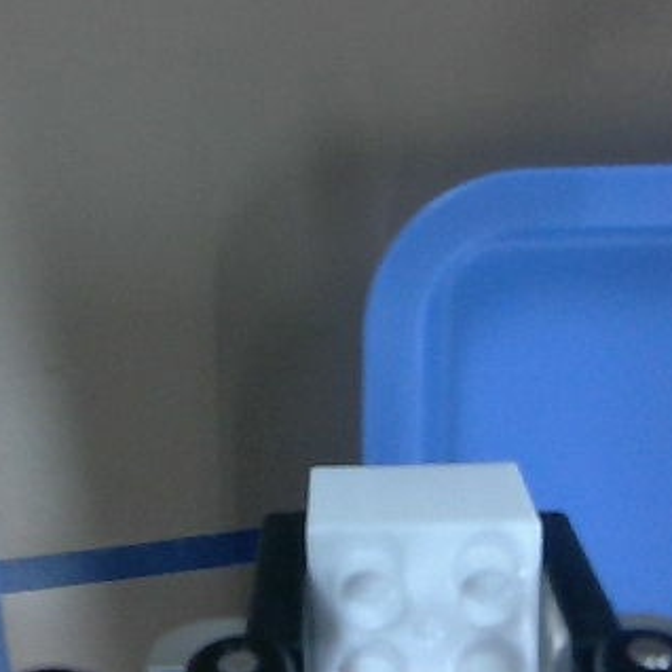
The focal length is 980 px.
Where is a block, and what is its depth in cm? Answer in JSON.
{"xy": [423, 550], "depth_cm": 13.2}
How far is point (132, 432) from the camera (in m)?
0.253
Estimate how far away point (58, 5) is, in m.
0.232
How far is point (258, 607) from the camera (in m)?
0.128
